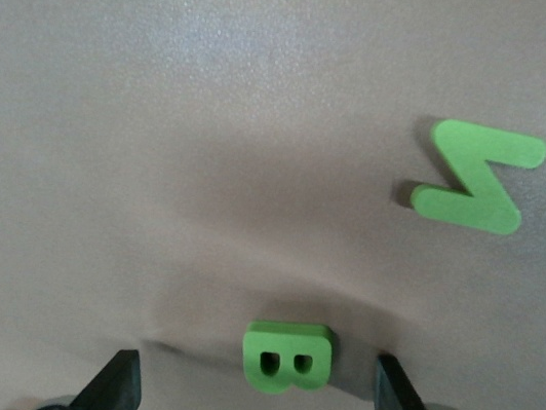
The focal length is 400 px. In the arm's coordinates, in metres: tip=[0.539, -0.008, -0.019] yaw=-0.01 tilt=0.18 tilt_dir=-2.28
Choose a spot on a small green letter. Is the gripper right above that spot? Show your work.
Small green letter: at (284, 353)
Where the gripper would land: (257, 372)
Gap right in the image ≈ 0.015 m
Gap up in the image ≈ 0.021 m
Image right, in the arm's axes = (cos(yaw), sin(yaw)) = (cos(-0.01), sin(-0.01)) = (1.000, -0.010)
Image up, in the arm's axes = (-sin(yaw), cos(yaw)) = (0.010, 1.000)
Move = gap right · image right + gap up · image up = 0.015 · (1.000, -0.010) + 0.021 · (0.010, 1.000) = (0.015, 0.021) m
New position = tip + move = (0.539, -0.008) + (0.015, 0.021) = (0.554, 0.013) m
Length of the move = √(0.015² + 0.021²) = 0.026 m
Lined up (within 0.02 m)? 0.026 ≥ 0.02, so no
